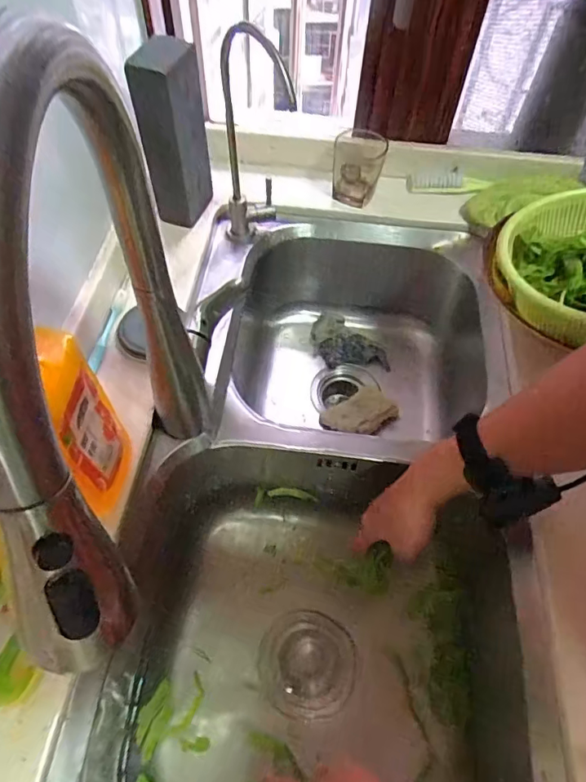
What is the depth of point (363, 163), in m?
0.656
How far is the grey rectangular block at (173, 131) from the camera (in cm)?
58.8
